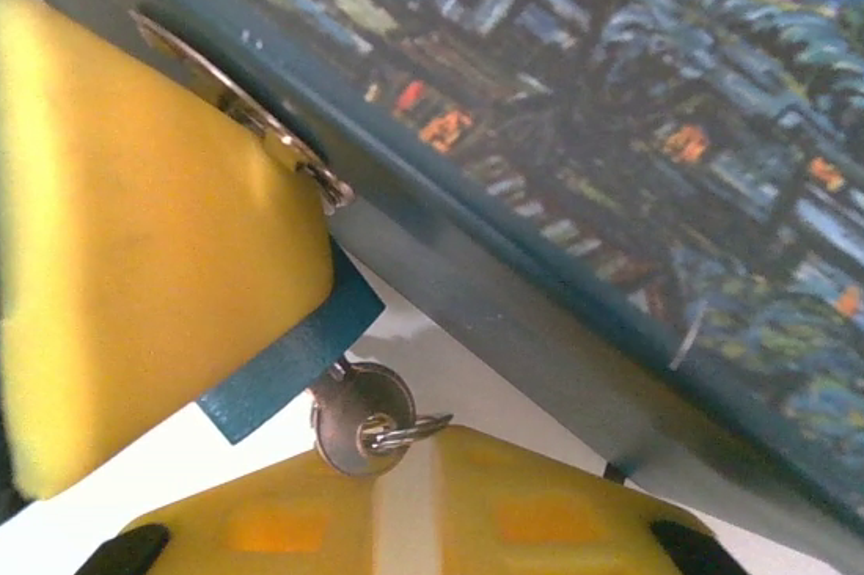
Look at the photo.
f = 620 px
Which direction, left or right, aligns the end effector with the flat box at (646,52)?
[A] right [B] left
Answer: [A] right
Find how much the flat box at (646,52) is above or below the end effector axis, per the wrist camera.
[A] 64 millimeters down [B] 64 millimeters up
Answer: [B] 64 millimeters up
